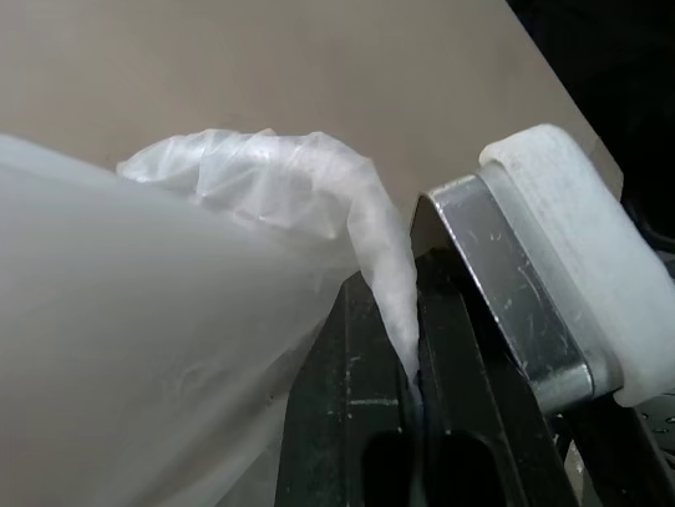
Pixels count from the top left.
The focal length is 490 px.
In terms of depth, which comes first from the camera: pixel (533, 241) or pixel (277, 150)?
pixel (533, 241)
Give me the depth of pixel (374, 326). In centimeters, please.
6.7 cm
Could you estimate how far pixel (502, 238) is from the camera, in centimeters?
7.3 cm
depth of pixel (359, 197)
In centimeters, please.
8.1 cm
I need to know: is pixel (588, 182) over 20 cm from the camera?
nope
